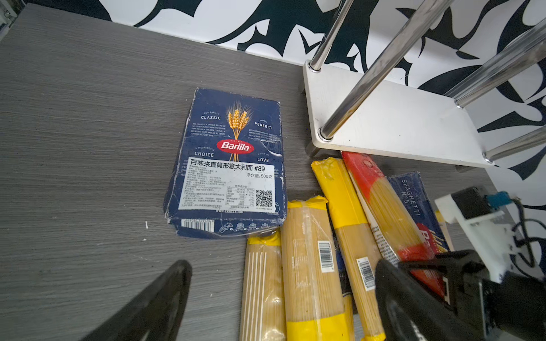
Determine the axial distance between the fingertips and the wide navy Barilla box seen at (233, 165). Measure in millimetres. A rough figure will do. Return JSON.
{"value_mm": 172}
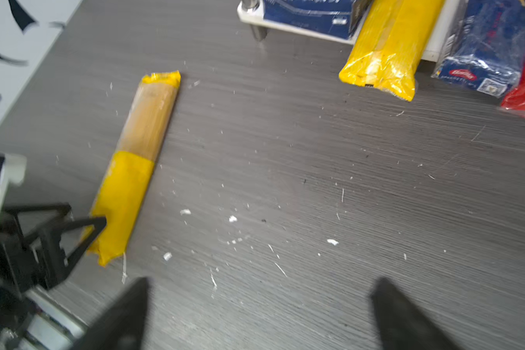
Determine the axial distance between the fingertips and the yellow bag seen at (391, 37). Measure in millimetres. A rough figure will do. Return JSON.
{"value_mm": 258}
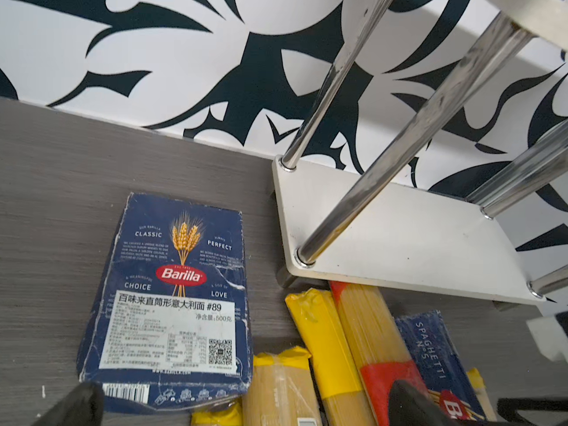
Determine the axial distance between the fingertips and the wide navy Barilla box seen at (174, 290). Measure in millimetres. A rough figure will do. Return JSON.
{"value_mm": 176}
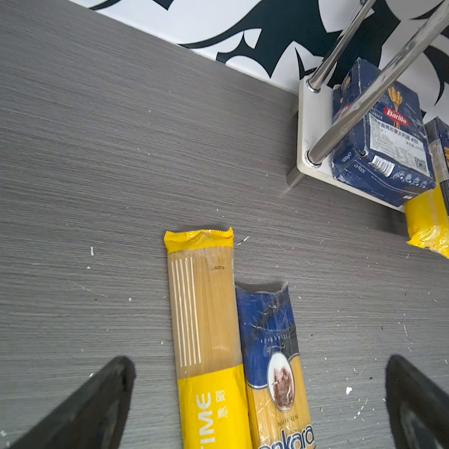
Determine the axial distance between the fingertips and the wide Barilla box seen at (387, 148). Measure in millimetres. A rough figure will do. Return JSON.
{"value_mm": 318}
